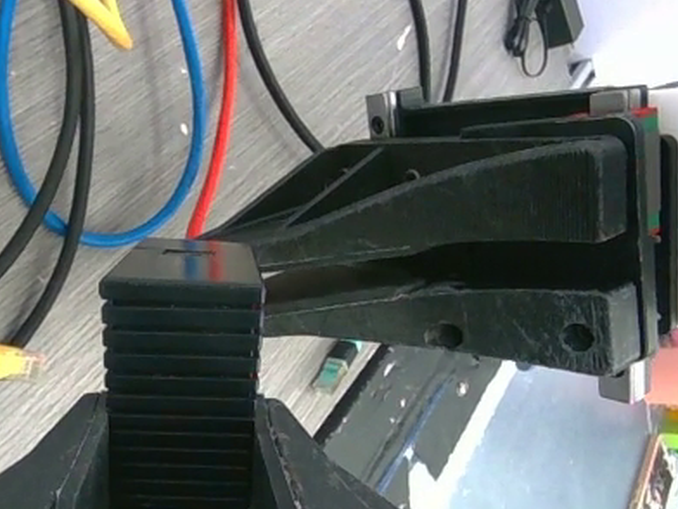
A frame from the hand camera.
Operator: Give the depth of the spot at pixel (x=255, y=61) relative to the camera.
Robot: 40.7 centimeters
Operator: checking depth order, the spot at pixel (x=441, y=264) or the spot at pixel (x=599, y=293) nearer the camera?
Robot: The spot at pixel (x=599, y=293)
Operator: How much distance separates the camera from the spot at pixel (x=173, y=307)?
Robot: 11.9 centimeters
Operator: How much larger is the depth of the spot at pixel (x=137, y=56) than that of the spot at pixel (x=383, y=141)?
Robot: 10.9 centimeters
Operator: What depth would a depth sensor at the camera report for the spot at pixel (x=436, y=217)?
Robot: 19.9 centimeters
